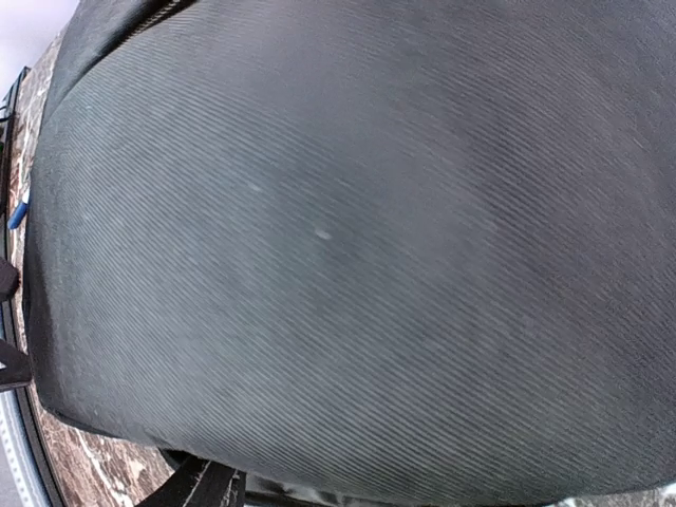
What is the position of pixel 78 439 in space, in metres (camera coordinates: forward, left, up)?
(0.198, 0.184, -0.136)

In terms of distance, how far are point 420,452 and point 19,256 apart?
39.1cm

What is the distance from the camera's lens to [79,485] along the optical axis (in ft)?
0.633

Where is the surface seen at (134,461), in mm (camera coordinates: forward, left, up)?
(175, 119, -127)

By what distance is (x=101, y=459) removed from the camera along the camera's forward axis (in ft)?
0.611

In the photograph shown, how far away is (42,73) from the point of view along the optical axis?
0.350 m

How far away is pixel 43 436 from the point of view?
0.217 m

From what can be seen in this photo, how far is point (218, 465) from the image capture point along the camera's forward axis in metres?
0.071

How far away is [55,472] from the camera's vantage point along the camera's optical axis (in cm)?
20.7

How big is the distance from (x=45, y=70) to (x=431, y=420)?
1.889 feet

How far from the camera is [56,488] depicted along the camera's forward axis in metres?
0.205

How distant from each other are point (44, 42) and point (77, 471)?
61.9 cm

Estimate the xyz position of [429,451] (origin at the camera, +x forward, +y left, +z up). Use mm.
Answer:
(55, -17, -34)

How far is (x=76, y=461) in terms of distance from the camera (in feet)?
0.644

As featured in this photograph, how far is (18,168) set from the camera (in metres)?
0.311
